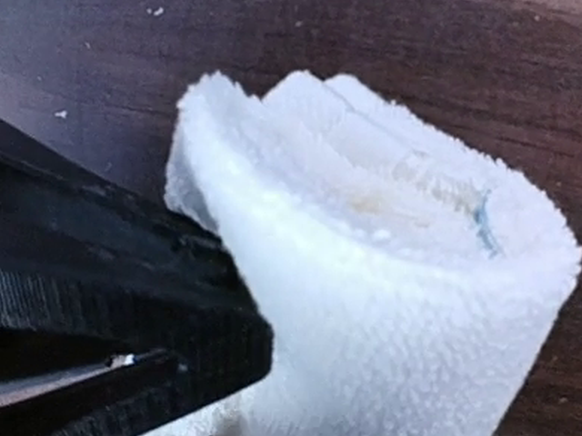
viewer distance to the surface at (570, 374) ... 3.6 inches
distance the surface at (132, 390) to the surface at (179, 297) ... 0.8 inches
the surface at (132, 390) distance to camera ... 2.9 inches
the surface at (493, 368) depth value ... 2.5 inches
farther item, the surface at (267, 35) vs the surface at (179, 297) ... the surface at (267, 35)
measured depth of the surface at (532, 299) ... 2.3 inches
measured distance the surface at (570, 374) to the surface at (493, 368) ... 1.8 inches
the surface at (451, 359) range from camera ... 2.5 inches
